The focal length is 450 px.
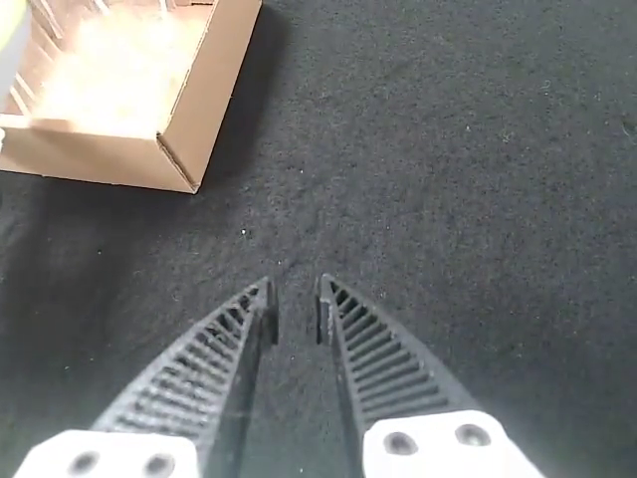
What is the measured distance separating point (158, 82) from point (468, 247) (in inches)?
8.87

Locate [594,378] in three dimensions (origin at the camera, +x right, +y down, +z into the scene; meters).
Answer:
(0.111, 0.058, 0.186)

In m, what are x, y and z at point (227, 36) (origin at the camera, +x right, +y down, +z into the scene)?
(-0.059, -0.122, 0.271)

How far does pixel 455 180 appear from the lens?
234mm

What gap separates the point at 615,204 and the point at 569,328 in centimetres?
6.8

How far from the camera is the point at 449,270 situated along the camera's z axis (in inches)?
8.41

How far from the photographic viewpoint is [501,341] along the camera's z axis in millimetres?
197

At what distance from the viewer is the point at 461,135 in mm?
245

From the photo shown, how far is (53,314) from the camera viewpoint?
233mm

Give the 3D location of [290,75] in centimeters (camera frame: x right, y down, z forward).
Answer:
(-2.3, -10.3, 28.1)

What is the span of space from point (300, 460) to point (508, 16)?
276mm

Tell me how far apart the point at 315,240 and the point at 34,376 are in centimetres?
15.3

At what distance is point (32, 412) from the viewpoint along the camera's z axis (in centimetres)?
21.2

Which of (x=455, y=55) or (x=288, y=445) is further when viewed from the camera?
(x=455, y=55)

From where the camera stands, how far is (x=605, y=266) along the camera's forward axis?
205mm

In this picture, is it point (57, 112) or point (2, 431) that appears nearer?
point (2, 431)

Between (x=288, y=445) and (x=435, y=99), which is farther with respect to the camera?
(x=435, y=99)

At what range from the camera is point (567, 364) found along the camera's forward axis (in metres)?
0.19

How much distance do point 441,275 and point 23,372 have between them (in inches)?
8.27

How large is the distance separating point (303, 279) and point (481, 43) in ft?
0.59

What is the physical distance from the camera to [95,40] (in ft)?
1.06
